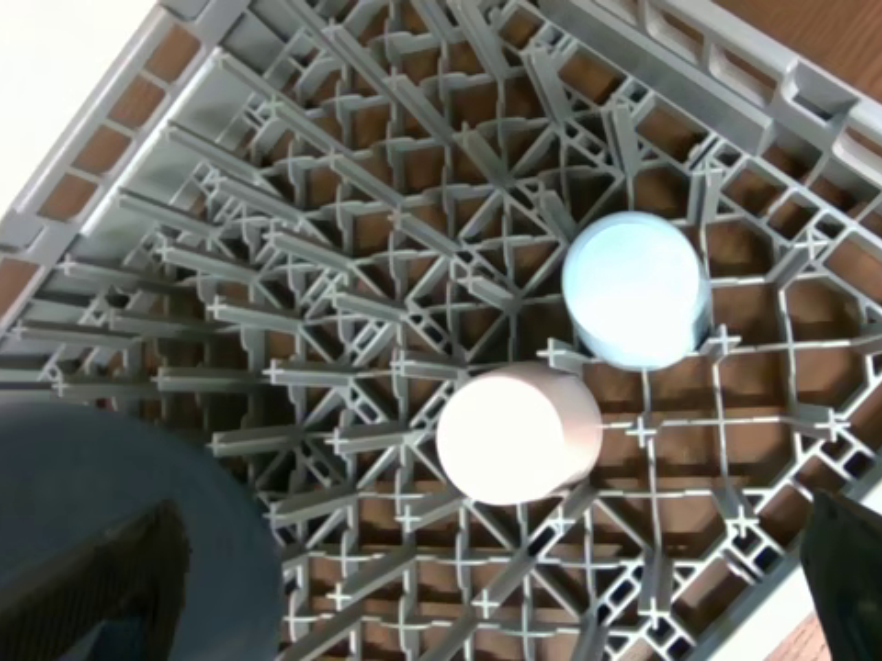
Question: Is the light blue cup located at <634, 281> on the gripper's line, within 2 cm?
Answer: no

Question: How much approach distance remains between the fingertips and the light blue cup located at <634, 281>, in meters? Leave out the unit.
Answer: 0.164

